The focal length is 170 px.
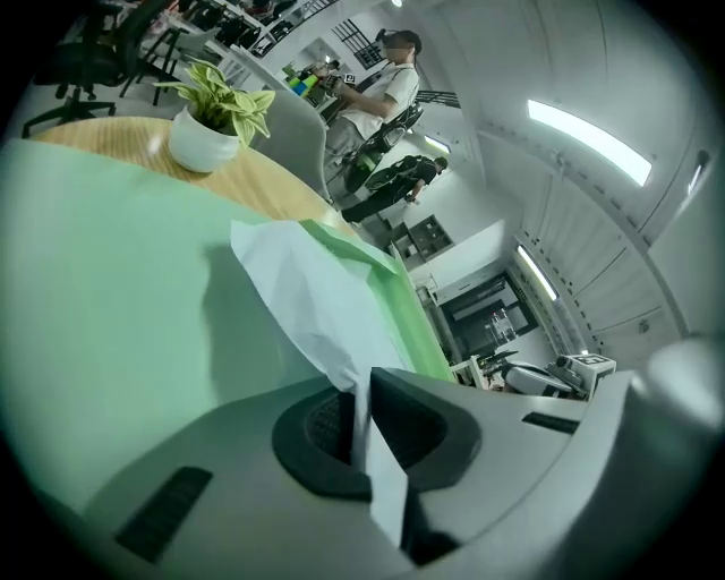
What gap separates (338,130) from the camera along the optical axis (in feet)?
2.766

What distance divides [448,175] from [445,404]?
15.476 feet

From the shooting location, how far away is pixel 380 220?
3705mm

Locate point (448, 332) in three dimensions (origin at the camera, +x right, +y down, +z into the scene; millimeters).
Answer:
(2357, 1325, 4442)

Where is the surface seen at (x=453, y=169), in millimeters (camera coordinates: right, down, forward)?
(2153, -2807, 3375)

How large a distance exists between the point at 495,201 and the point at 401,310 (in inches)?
149.39

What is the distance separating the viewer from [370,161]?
3.459ft

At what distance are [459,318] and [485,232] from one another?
2.812 m

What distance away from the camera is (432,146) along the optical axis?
3.799 meters

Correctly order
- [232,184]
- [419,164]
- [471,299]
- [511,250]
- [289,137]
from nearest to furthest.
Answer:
[232,184], [289,137], [419,164], [511,250], [471,299]

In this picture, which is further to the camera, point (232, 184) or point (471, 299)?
point (471, 299)

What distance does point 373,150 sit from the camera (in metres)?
1.008

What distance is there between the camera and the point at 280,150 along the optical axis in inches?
19.17

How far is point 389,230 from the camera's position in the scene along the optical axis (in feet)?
12.022

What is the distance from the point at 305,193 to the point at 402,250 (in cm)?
295.3

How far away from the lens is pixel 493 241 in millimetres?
2948

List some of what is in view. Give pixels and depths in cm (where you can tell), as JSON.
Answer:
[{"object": "paper", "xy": [307, 296]}, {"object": "folder", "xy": [409, 318], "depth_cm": 29.0}]

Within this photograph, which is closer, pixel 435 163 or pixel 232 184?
pixel 232 184
